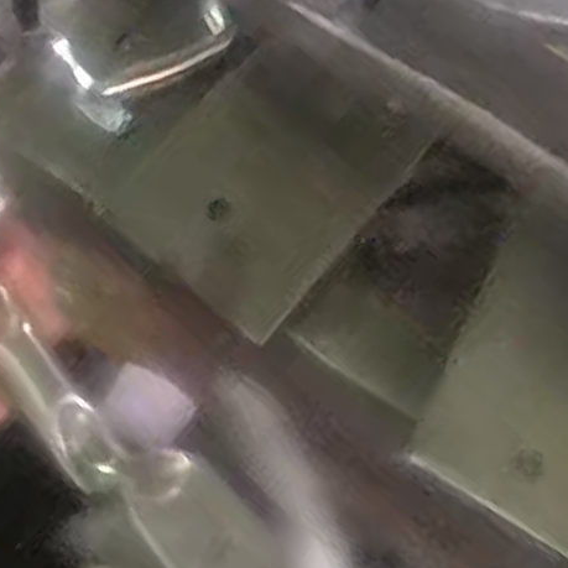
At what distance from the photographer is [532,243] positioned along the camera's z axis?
38.9 cm

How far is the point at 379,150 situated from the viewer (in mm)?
390

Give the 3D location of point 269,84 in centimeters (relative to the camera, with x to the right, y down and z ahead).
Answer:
(-0.6, -8.3, 39.3)

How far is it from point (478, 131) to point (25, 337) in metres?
0.22

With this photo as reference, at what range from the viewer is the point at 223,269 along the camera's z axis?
14.16 inches

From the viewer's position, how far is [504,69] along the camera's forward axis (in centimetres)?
39.1

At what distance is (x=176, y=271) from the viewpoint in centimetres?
35.5

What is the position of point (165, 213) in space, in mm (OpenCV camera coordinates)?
(-46, -27, 363)

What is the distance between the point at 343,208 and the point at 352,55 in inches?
2.70

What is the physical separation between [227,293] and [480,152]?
11.8cm

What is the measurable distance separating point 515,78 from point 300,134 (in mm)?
88

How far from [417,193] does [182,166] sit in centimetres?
9.4

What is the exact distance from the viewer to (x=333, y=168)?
0.39 m

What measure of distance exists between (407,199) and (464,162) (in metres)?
0.03

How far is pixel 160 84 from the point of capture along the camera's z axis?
384mm

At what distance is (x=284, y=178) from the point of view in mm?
380

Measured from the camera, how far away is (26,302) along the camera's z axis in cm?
24.0

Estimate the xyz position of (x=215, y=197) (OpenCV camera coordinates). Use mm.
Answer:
(-27, -34, 372)
